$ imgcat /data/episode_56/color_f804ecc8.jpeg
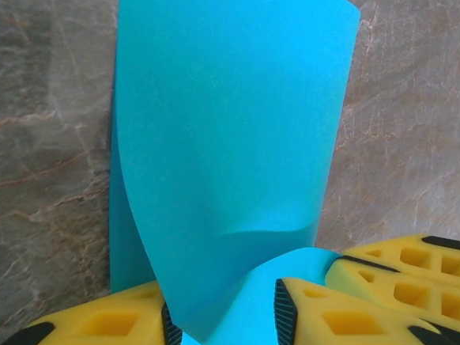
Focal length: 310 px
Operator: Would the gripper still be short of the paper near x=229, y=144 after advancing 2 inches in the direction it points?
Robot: No.
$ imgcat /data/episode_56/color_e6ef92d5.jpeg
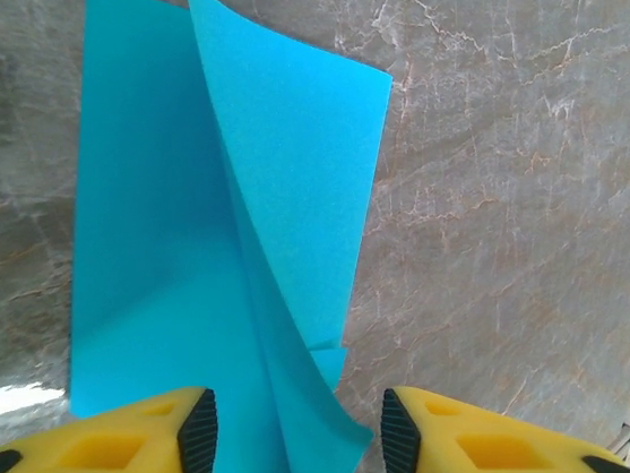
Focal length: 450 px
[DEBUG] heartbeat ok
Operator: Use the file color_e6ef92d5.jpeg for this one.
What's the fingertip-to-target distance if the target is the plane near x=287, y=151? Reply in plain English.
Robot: My estimate: 2.8 inches.
